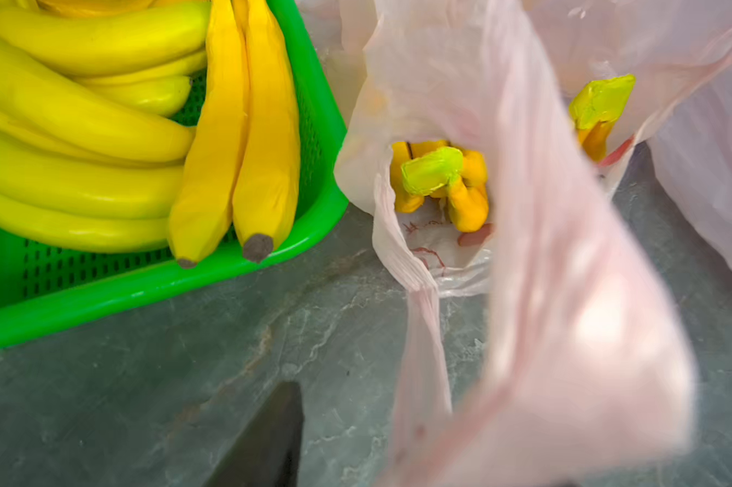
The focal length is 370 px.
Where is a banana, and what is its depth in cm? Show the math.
Location: (30, 93)
Edges: (45, 133), (69, 80)
Size in pixels = sqrt((69 - 45)^2 + (133 - 80)^2) = 58 px
Actual size: about 3.3 cm
Depth = focal length * actual size / size in pixels = 370 * 3.3 / 58 = 21.1 cm
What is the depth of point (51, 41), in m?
0.243
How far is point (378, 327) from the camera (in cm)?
28.3
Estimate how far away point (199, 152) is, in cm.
21.1
